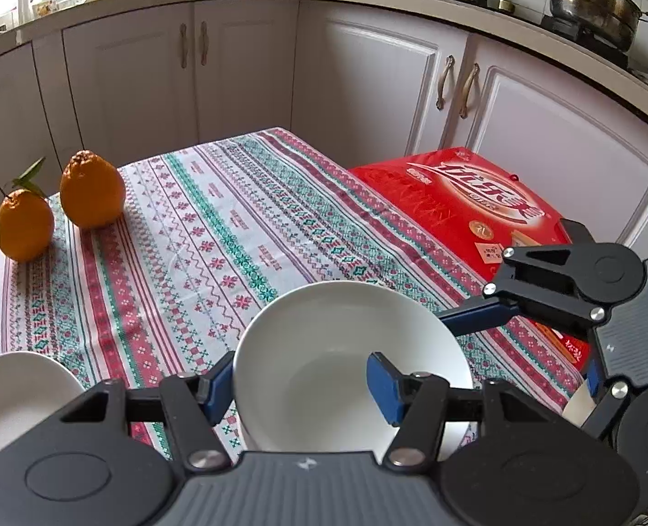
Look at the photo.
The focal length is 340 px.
closer one? the red box at (470, 209) / the white bowl at (347, 359)
Answer: the white bowl
please estimate depth for the surface at (130, 187)
Answer in centimeters.
Answer: ~39.5cm
Need the closer of the surface at (312, 174) and the surface at (119, 17) to the camera.
Answer: the surface at (312, 174)
For the log: distance between the white bowl at (347, 359) and the red box at (470, 209) in centimeters?
Answer: ~38.1cm
camera to the surface at (242, 110) distance pls
Answer in centimeters.
Answer: ~105.9cm
Find the distance between the surface at (367, 325) and the camera. Answer in centimeters.
Answer: ~18.4cm
What's the depth of the surface at (223, 229) in this frame in centimeters?
Answer: ~35.9cm
